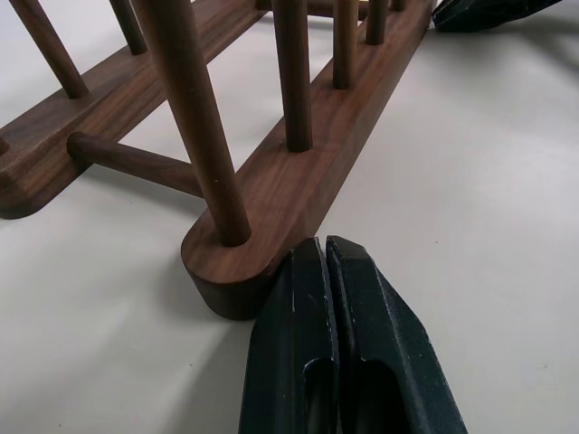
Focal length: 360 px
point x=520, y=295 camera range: 93 millimeters
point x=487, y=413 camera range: 76 millimeters
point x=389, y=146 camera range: 136 millimeters
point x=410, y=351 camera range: 62 millimeters
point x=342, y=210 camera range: 118 millimeters
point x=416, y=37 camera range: 178 millimeters
